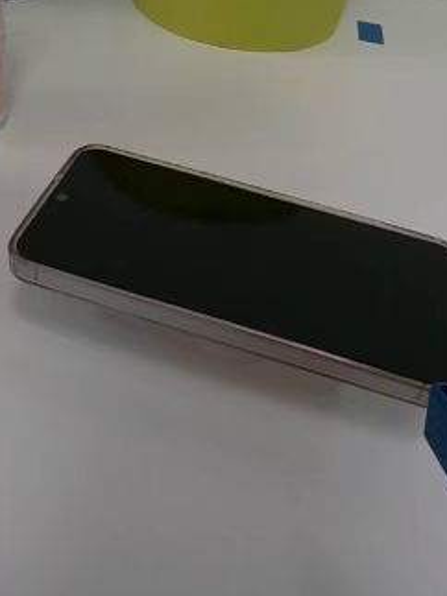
(1) Find the real distance, not the image one, between the smartphone near [246, 266] and the point at [372, 458]. In inches, please.
Solution: Around 3.1 inches
(2) Less than 20 inches from the camera: is that where the point at [431, 298] is?
Solution: Yes
(3) Determine whether the smartphone near [246, 266] is located at a distance greater than 5 inches from the camera.
Solution: Yes
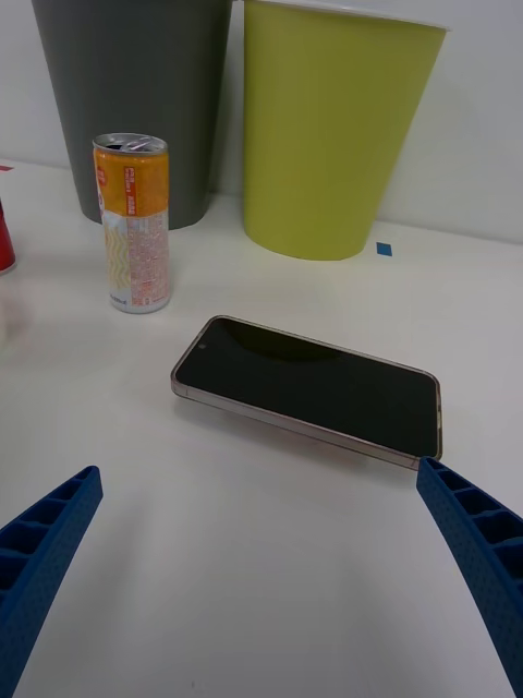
(4) Find the real distance, not the image one, between the phone near [311, 384] and the orange can near [134, 224]. In inches, please.
Solution: Around 6.9 inches
(5) Less than 5 inches from the camera: is that where the phone near [311, 384] is?
Solution: No
(6) Determine whether the orange can near [134, 224] is located at a distance greater than 20 inches from the camera.
Solution: No
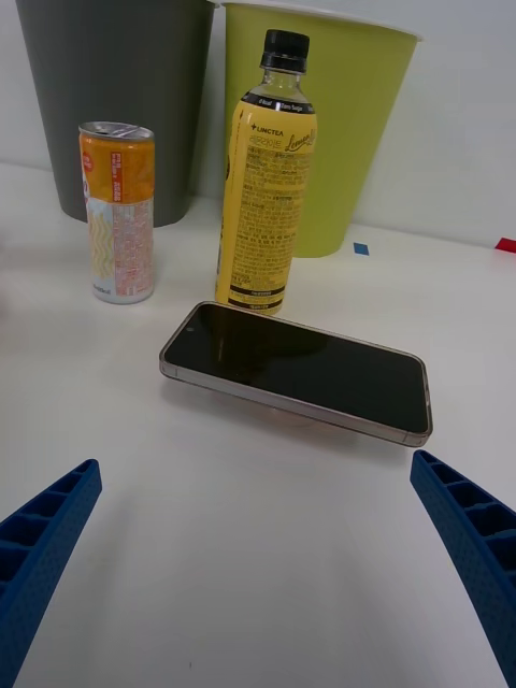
(7) Find the real distance, not the image one, between the phone near [299, 368] and the point at [498, 221]. In inches, please.
Solution: Around 21.0 inches
(8) Less than 6.3 inches from the camera: is that where the phone near [299, 368] is?
Solution: No
(9) Determine whether the point at [27, 46] is located at a distance greater than 29 inches from the camera.
Solution: No
